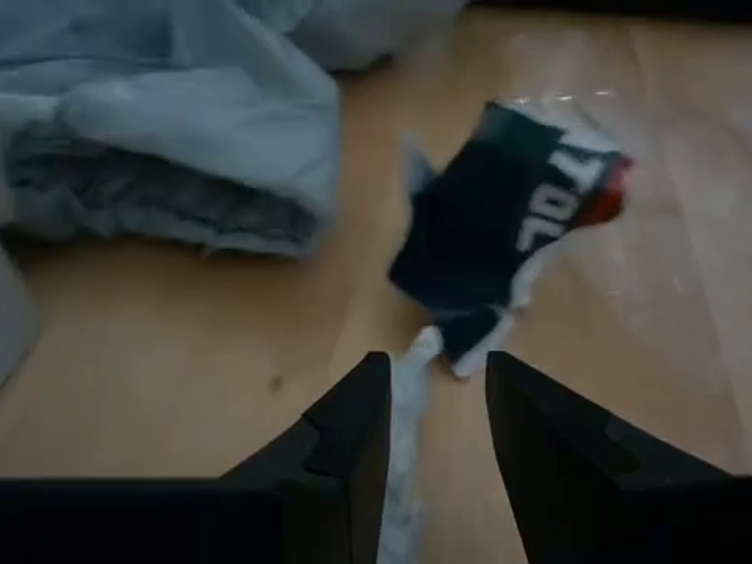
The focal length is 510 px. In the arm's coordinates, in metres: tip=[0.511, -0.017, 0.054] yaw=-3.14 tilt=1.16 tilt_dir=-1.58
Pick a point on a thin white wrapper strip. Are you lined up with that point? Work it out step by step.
Thin white wrapper strip: pixel (408, 447)
Going straight down, the gripper lands at: (430, 479)
Offset right in the image ≈ -0.007 m
Offset up in the image ≈ 0.004 m
Image right, in the arm's axes = (cos(yaw), sin(yaw)) = (cos(-3.14), sin(-3.14)) = (-1.000, -0.002)
Image up, in the arm's axes = (-sin(yaw), cos(yaw)) = (0.002, -1.000)
Move = offset right * image right + offset up * image up = -0.007 * (-1.000, -0.002) + 0.004 * (0.002, -1.000) = (0.007, -0.004) m
Target = tip + move = (0.511, -0.017) + (0.007, -0.004) = (0.518, -0.021) m
Distance to move = sqrt(0.007^2 + (-0.004)^2) = 0.008 m
Lined up (within 0.02 m)? 0.008 < 0.02, so yes
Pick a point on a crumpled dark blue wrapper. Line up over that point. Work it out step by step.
Crumpled dark blue wrapper: pixel (503, 220)
Going straight down, the gripper lands at: (430, 479)
Offset right in the image ≈ 0.026 m
Offset up in the image ≈ 0.075 m
Image right, in the arm's axes = (cos(yaw), sin(yaw)) = (cos(-3.14), sin(-3.14)) = (-1.000, -0.002)
Image up, in the arm's axes = (-sin(yaw), cos(yaw)) = (0.002, -1.000)
Move = offset right * image right + offset up * image up = 0.026 * (-1.000, -0.002) + 0.075 * (0.002, -1.000) = (-0.026, -0.075) m
Target = tip + move = (0.511, -0.017) + (-0.026, -0.075) = (0.485, -0.092) m
Distance to move = sqrt((-0.026)^2 + (-0.075)^2) = 0.079 m
Already lined up (within 0.02 m)? 0.079 >= 0.02, so no
